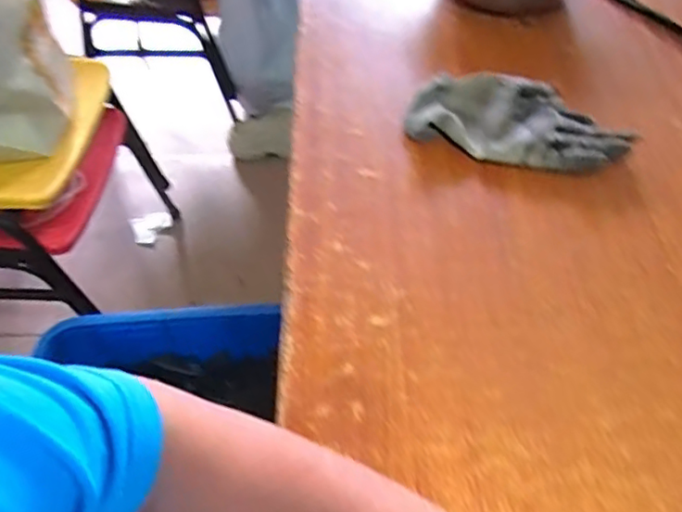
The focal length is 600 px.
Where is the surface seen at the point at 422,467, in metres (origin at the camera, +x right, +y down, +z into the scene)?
(0.052, 0.136, 0.383)

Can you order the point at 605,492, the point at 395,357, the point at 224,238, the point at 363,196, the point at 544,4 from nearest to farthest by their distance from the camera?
the point at 605,492
the point at 395,357
the point at 363,196
the point at 544,4
the point at 224,238

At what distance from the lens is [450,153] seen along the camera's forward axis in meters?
0.560

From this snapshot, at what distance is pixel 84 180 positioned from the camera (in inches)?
37.63

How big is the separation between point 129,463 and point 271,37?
1245 millimetres

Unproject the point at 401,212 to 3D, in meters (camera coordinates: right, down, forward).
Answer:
(0.053, -0.038, 0.521)

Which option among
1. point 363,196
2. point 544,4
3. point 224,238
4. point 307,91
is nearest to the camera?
point 363,196

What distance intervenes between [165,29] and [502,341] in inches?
43.97

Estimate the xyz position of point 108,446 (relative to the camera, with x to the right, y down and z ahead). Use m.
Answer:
(-0.096, 0.079, 0.246)

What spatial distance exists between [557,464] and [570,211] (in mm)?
223

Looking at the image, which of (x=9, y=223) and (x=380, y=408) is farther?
(x=9, y=223)

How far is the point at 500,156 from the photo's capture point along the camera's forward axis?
0.550m

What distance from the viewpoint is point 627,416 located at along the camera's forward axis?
0.404 metres

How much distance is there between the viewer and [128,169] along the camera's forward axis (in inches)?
60.01

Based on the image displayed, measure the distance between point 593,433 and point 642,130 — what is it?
31.6cm

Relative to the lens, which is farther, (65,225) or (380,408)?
(65,225)

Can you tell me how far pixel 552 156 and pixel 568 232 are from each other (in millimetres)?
84

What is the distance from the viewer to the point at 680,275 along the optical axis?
1.555ft

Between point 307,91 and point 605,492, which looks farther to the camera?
point 307,91

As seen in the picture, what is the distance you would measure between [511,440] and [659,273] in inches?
7.60

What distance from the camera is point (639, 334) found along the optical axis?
1.452ft

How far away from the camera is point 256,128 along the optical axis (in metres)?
1.425

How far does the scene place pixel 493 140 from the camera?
21.87 inches
